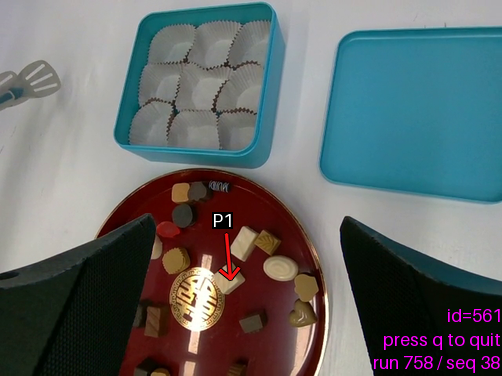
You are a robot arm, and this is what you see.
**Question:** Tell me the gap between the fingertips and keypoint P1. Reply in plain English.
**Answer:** 20.2 cm.

